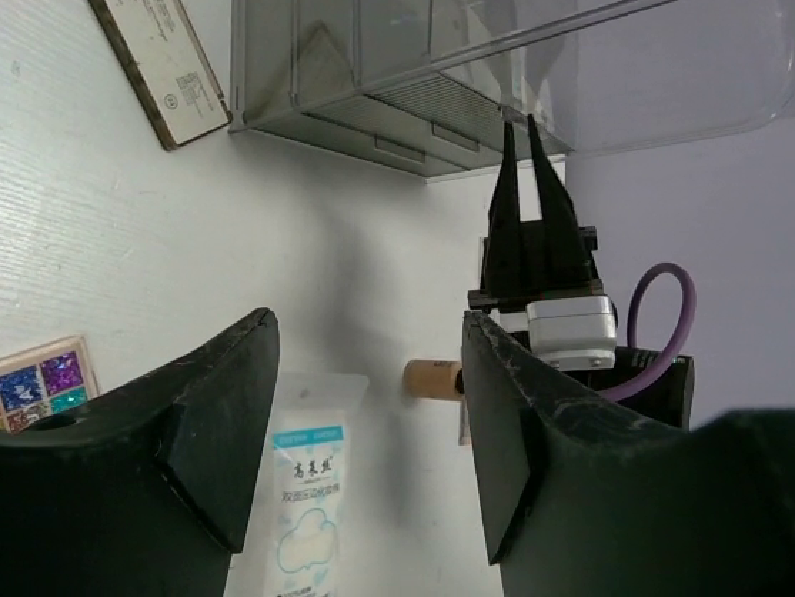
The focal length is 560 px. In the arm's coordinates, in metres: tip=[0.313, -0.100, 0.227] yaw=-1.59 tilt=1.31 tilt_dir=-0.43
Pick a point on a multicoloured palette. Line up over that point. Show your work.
Multicoloured palette: pixel (7, 393)
Spot straight below the gripper: (14, 342)
Offset right in the image ≈ -0.001 m
Offset up in the image ≈ -0.023 m
Image right, in the arm's axes = (cos(yaw), sin(yaw)) = (cos(-1.59), sin(-1.59)) = (-0.019, -1.000)
Image up, in the arm's axes = (-sin(yaw), cos(yaw)) = (1.000, -0.019)
Move = offset right × image right + offset up × image up = -0.001 × (-0.019, -1.000) + (-0.023) × (1.000, -0.019) = (-0.023, 0.001) m
Target = tip + move = (0.313, -0.100) + (-0.023, 0.001) = (0.290, -0.099) m
Length of the move = √((-0.023)² + 0.001²) = 0.023 m
Lined up before the move (within 0.02 m)? 0.023 ≥ 0.02, so no
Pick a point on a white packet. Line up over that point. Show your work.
White packet: pixel (290, 560)
Spot straight below the gripper: (14, 342)
Offset right in the image ≈ 0.162 m
Offset up in the image ≈ -0.129 m
Image right, in the arm's axes = (cos(yaw), sin(yaw)) = (cos(-1.59), sin(-1.59)) = (-0.019, -1.000)
Image up, in the arm's axes = (-sin(yaw), cos(yaw)) = (1.000, -0.019)
Move = offset right × image right + offset up × image up = 0.162 × (-0.019, -1.000) + (-0.129) × (1.000, -0.019) = (-0.132, -0.160) m
Target = tip + move = (0.313, -0.100) + (-0.132, -0.160) = (0.181, -0.260) m
Length of the move = √((-0.132)² + (-0.160)²) = 0.207 m
Lined up before the move (within 0.02 m)? 0.207 ≥ 0.02, so no
